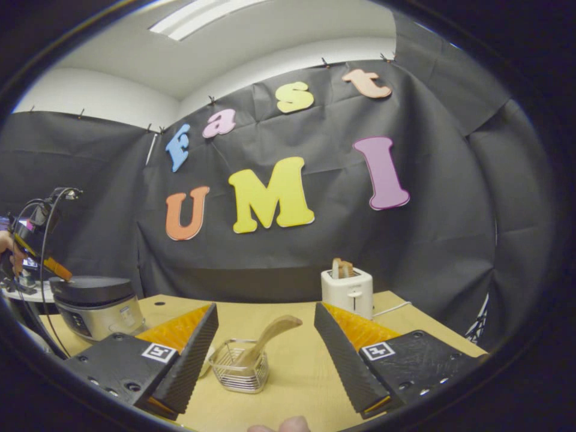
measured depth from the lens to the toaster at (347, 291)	17.0 inches
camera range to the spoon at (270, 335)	7.9 inches
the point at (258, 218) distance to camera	30.4 inches
